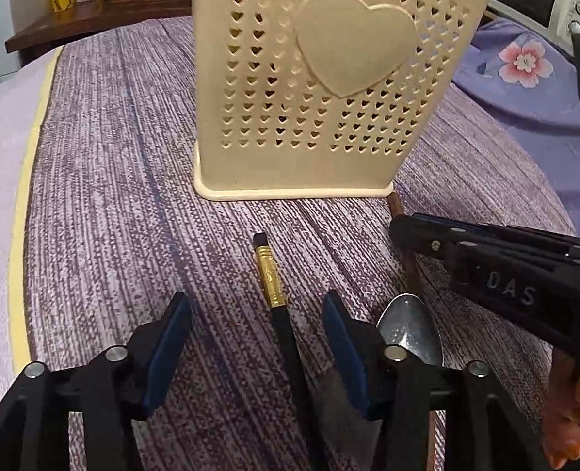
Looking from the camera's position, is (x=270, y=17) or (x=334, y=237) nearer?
(x=270, y=17)

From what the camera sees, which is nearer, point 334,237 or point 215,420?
point 215,420

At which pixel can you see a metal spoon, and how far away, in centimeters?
(409, 332), 11.9 centimeters

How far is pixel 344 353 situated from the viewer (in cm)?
9.1

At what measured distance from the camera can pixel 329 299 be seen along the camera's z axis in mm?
114

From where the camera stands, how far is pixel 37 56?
436 mm

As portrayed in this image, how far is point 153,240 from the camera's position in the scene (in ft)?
0.462

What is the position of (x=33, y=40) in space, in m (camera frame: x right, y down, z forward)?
(-0.597, -0.460, 0.385)

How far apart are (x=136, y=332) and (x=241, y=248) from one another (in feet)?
0.247

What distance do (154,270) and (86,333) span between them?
1.80 inches

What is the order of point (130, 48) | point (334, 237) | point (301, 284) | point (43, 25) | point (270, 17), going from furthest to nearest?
1. point (43, 25)
2. point (130, 48)
3. point (334, 237)
4. point (301, 284)
5. point (270, 17)

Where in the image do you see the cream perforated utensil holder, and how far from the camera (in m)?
(331, 77), 0.116 m

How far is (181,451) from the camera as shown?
87 millimetres

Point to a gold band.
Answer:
(271, 281)

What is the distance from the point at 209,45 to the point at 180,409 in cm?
14.3

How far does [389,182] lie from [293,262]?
0.091 metres

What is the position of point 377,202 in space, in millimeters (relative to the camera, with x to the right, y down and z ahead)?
(59, -22, 192)

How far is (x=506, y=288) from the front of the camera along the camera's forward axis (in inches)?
3.06

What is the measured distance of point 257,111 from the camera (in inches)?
5.00

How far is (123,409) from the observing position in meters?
0.055
